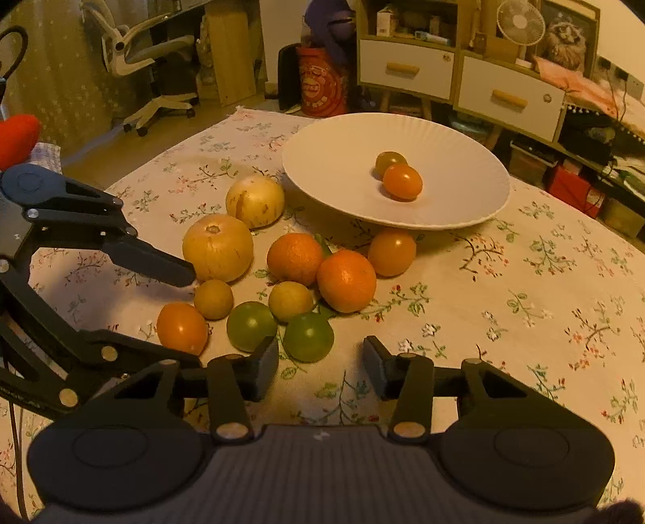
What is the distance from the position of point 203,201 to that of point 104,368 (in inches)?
8.71

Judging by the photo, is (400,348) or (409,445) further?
(400,348)

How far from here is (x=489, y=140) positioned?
882 millimetres

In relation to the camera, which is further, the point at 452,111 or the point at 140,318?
the point at 452,111

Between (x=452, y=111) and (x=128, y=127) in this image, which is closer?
(x=452, y=111)

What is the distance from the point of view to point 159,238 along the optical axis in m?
0.247

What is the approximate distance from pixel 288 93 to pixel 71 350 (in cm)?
144.5

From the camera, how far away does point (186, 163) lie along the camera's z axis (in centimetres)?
33.2

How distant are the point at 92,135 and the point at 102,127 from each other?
0.282ft

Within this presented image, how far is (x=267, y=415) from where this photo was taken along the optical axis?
0.479 feet

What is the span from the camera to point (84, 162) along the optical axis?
1297 millimetres

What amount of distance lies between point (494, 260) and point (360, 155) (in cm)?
17.5

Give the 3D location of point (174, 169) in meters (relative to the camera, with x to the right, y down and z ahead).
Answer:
(-0.182, -0.131, 0.327)

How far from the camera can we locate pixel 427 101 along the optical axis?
92.6cm

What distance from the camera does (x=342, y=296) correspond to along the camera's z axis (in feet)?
0.571

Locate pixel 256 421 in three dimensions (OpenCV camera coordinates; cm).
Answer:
(-3.4, 7.9, 14.4)

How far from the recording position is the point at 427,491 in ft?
0.117

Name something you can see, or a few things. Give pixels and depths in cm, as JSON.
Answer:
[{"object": "office chair", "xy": [153, 53], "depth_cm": 110.8}, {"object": "green tomato", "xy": [308, 337], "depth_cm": 15.8}, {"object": "orange tomato", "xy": [392, 251], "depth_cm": 19.4}, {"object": "white plate", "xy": [444, 222], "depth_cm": 19.1}]
